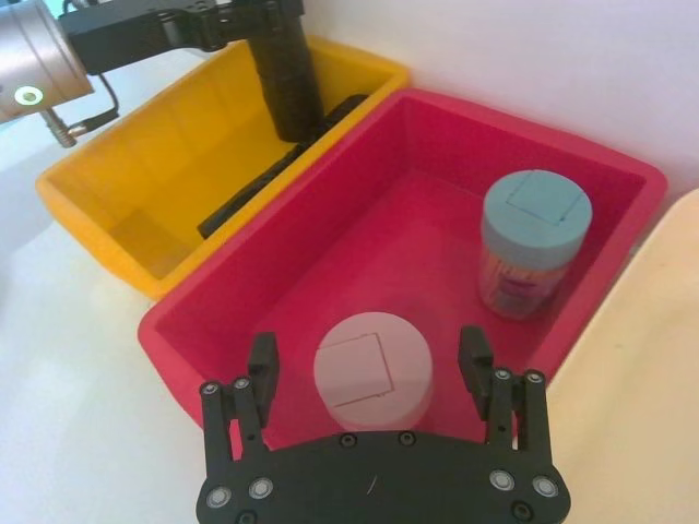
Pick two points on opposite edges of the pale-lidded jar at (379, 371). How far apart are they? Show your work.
Physical span ≈ 4.9 cm
Edges: (314, 371), (431, 371)
Apparent span = 431 − 314 = 117 px
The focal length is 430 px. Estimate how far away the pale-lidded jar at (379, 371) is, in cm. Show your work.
Distance from the camera = focal length × physical span / apparent span = 430 × 4.9 / 117 = 18.0 cm
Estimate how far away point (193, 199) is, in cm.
38.3
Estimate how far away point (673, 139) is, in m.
0.23
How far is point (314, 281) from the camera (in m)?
0.31
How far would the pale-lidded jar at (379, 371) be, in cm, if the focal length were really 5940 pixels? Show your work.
Distance from the camera = focal length × physical span / apparent span = 5940 × 4.9 / 117 = 248.8 cm
